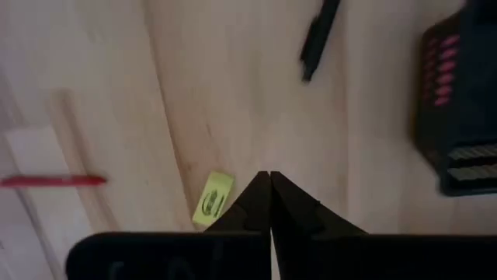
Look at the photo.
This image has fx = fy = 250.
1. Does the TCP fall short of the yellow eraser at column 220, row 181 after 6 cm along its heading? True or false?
true
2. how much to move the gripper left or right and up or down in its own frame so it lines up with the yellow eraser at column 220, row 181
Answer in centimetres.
3.6 to the left, then 4.9 down
